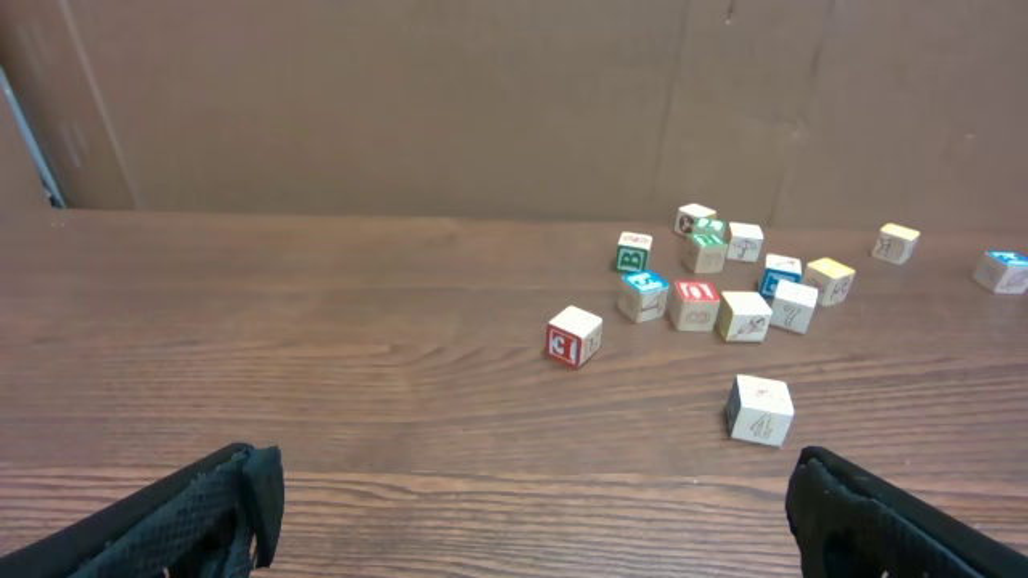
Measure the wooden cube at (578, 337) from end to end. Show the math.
True size ≈ 4.2 cm
Edges: (548, 324), (598, 347)
Apparent size = √((598 - 548)² + (347 - 324)²) = 55 px
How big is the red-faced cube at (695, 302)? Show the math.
True size ≈ 4.1 cm
Edges: (693, 331), (697, 281)
Apparent size = √((697 - 693)² + (331 - 281)²) = 50 px
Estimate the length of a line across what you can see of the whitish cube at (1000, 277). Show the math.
True size ≈ 4.0 cm
Edges: (1000, 251), (1000, 293)
Apparent size = 293 - 251 = 42 px
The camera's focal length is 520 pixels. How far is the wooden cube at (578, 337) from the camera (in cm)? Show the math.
Distance = focal length · true size / apparent size = 520 · 4.2 / 55 = 39.7 cm
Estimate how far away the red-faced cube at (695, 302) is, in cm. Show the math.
Distance = focal length · true size / apparent size = 520 · 4.1 / 50 = 42.6 cm
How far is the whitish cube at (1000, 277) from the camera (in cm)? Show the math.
Distance = focal length · true size / apparent size = 520 · 4.0 / 42 = 49.5 cm
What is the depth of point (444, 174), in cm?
59.8
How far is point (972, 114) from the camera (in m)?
0.553
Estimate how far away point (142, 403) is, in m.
0.339
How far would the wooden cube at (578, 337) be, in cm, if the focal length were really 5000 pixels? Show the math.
Distance = focal length · true size / apparent size = 5000 · 4.2 / 55 = 381.8 cm
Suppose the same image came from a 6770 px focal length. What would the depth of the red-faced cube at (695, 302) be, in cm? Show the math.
Distance = focal length · true size / apparent size = 6770 · 4.1 / 50 = 555.1 cm
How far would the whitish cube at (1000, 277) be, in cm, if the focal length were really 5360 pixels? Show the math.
Distance = focal length · true size / apparent size = 5360 · 4.0 / 42 = 510.5 cm
